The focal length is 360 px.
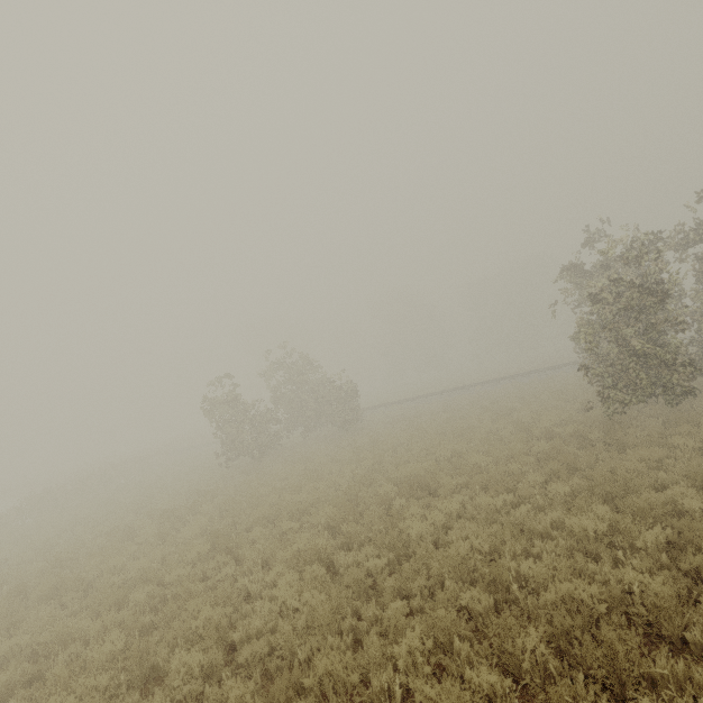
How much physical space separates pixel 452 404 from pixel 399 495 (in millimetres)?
16123

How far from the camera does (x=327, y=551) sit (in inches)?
305

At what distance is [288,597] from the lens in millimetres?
6427

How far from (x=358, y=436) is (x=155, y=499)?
11.2 meters

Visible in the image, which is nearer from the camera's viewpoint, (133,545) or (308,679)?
(308,679)

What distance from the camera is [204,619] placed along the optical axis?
6.21m

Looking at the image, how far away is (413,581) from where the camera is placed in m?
6.29

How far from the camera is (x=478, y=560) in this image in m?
6.36

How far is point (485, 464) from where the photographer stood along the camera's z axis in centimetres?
1144

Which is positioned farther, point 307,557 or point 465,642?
point 307,557

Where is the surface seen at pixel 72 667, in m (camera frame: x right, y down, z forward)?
(-4.65, 5.30, 5.94)

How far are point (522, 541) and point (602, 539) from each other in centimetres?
132

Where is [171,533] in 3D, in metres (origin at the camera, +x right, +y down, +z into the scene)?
(-6.10, 6.23, 12.11)

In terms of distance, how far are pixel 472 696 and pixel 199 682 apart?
3850 millimetres

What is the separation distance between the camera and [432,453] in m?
14.3

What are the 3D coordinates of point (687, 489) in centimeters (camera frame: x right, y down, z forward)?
(668, 276, 711)

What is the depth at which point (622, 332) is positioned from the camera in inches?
392

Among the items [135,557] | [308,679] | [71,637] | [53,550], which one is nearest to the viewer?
[308,679]

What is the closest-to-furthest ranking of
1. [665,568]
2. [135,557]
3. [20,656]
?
[665,568] < [20,656] < [135,557]

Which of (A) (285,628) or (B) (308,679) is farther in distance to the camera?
(A) (285,628)

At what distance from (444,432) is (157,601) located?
13.4 metres

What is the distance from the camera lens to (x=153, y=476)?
2568 centimetres

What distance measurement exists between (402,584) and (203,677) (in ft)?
11.1
